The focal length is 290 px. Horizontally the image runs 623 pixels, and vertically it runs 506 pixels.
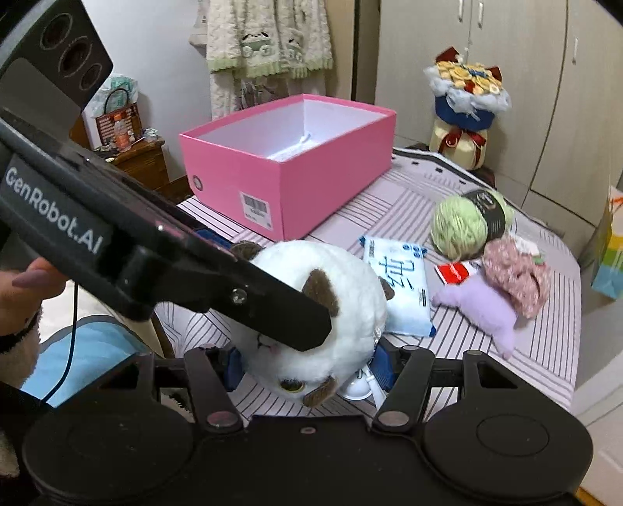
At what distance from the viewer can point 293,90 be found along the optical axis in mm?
1197

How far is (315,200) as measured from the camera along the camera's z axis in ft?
1.110

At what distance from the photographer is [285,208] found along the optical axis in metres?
0.300

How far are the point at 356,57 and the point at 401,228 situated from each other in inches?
29.74

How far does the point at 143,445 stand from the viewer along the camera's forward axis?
43 mm

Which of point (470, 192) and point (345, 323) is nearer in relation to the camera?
point (345, 323)

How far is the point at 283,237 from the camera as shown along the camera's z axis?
32.8 centimetres

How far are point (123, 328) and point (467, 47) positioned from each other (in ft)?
4.424

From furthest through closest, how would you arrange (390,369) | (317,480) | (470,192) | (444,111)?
1. (444,111)
2. (470,192)
3. (390,369)
4. (317,480)

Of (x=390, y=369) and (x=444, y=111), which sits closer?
(x=390, y=369)

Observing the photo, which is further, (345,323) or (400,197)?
(400,197)

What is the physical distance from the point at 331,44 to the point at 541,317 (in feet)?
4.489

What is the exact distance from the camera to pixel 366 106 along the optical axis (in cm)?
43.8

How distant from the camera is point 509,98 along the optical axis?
58.7 cm

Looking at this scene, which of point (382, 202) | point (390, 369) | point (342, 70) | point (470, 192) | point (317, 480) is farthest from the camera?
point (342, 70)

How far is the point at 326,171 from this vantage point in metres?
0.327

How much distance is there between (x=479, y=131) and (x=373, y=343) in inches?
35.26

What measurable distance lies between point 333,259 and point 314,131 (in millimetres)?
507

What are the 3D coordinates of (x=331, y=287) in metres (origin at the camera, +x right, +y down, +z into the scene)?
(0.009, 0.007, 0.111)

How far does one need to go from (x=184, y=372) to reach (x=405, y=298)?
23.3cm

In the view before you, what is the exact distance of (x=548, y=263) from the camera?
340 mm

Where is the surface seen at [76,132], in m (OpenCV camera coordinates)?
(-1.148, -0.683, 0.970)

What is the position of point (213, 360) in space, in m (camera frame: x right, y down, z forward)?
(-0.035, 0.033, 0.100)
